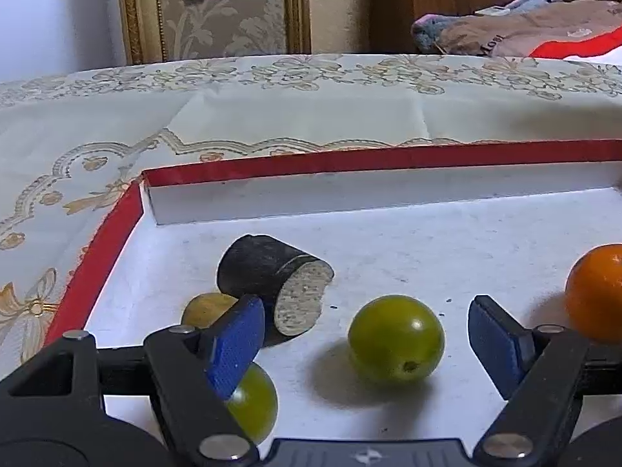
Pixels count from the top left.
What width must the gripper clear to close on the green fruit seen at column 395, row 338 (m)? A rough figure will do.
Somewhere near 0.03 metres.
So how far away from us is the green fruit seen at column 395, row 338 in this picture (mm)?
Depth: 157 millimetres.
